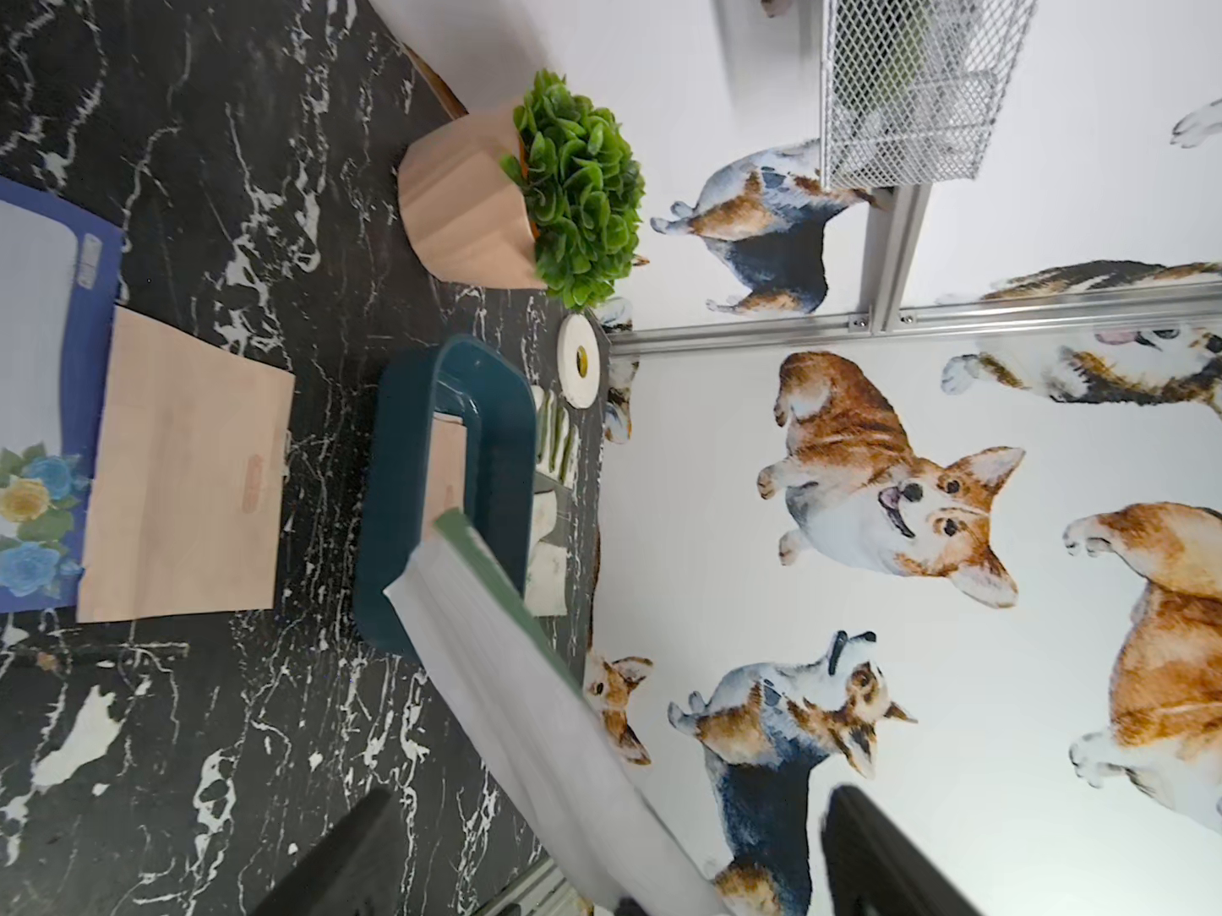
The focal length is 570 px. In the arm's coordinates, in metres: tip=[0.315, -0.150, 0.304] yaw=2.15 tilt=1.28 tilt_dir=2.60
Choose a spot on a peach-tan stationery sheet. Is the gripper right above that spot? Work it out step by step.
Peach-tan stationery sheet: at (180, 551)
Where the gripper would land: left of the image
Gap right in the image ≈ 0.119 m
Gap up in the image ≈ 0.018 m
Image right, in the arm's axes = (cos(yaw), sin(yaw)) = (cos(2.15), sin(2.15)) = (-0.547, 0.837)
Image up, in the arm's axes = (-sin(yaw), cos(yaw)) = (-0.837, -0.547)
Move = gap right × image right + gap up × image up = 0.119 × (-0.547, 0.837) + 0.018 × (-0.837, -0.547) = (-0.080, 0.090) m
Goal = tip + move = (0.315, -0.150) + (-0.080, 0.090) = (0.235, -0.060) m
Distance to move = √((-0.080)² + 0.090²) = 0.120 m
Lined up (within 0.02 m)? 0.120 ≥ 0.02, so no
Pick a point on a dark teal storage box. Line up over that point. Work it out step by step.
Dark teal storage box: at (428, 389)
Where the gripper would land: left of the image
Gap right in the image ≈ 0.248 m
Gap up in the image ≈ 0.110 m
Image right, in the arm's axes = (cos(yaw), sin(yaw)) = (cos(2.15), sin(2.15)) = (-0.547, 0.837)
Image up, in the arm's axes = (-sin(yaw), cos(yaw)) = (-0.837, -0.547)
Move = gap right × image right + gap up × image up = 0.248 × (-0.547, 0.837) + 0.110 × (-0.837, -0.547) = (-0.228, 0.147) m
Goal = tip + move = (0.315, -0.150) + (-0.228, 0.147) = (0.087, -0.003) m
Distance to move = √((-0.228)² + 0.147²) = 0.271 m
Lined up to begin with (within 0.02 m)? 0.271 ≥ 0.02, so no
